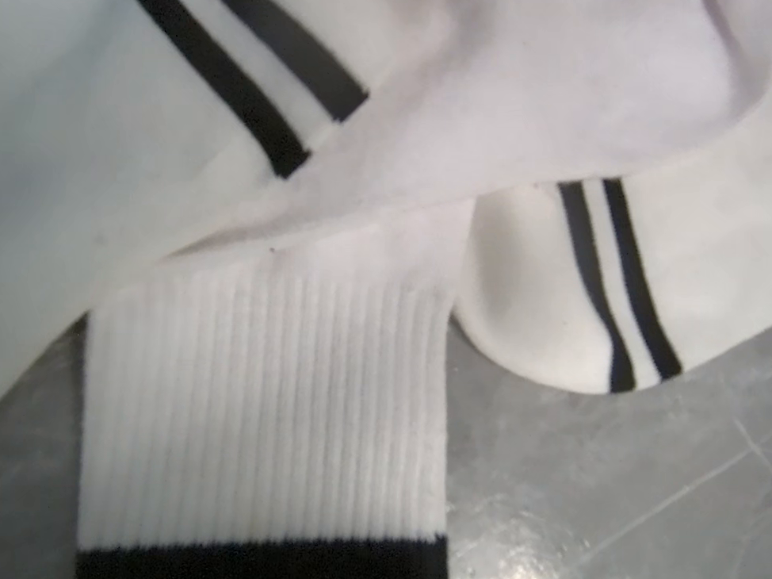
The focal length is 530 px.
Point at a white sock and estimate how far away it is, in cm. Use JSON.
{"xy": [261, 477], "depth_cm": 10.3}
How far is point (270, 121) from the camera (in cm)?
10.7
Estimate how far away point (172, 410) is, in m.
0.102
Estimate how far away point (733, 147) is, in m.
0.134
